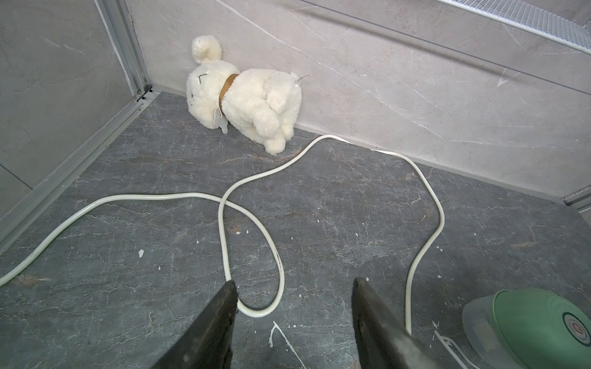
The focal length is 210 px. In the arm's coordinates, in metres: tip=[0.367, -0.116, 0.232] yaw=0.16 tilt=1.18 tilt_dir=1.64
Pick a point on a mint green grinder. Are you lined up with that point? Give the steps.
Mint green grinder: pixel (526, 328)
Where the gripper would land if it went straight down: (255, 337)
Offset right in the picture ≈ 0.307 m
Offset up in the picture ≈ 0.005 m
Picture right, in the arm's axes = (cos(yaw), sin(yaw)) = (cos(0.16), sin(0.16)) = (0.987, 0.159)
Picture up, in the arm's axes = (-sin(yaw), cos(yaw)) = (-0.159, 0.987)
Move = offset right · picture right + offset up · picture up = 0.307 · (0.987, 0.159) + 0.005 · (-0.159, 0.987) = (0.302, 0.054) m
Goal = tip + move = (0.367, -0.116) + (0.302, 0.054) = (0.669, -0.062) m
Distance to move = √(0.302² + 0.054²) = 0.307 m
Lined up (within 0.02 m)? 0.307 ≥ 0.02, so no
